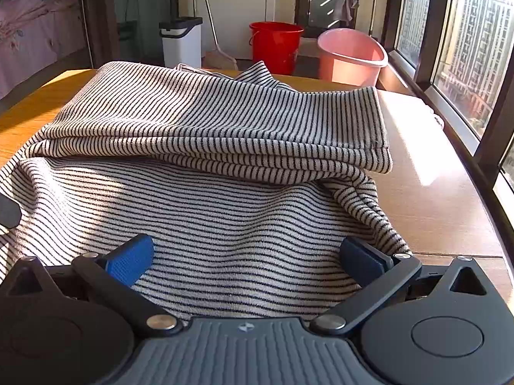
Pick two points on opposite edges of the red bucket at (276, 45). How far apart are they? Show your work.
Actual size ≈ 28.3 cm
Edge pixels: (251, 45), (298, 50)
Size in pixels = √((298 − 251)² + (50 − 45)²) = 47 px
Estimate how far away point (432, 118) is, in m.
0.290
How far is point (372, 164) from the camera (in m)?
0.166
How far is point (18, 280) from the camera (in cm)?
6.2
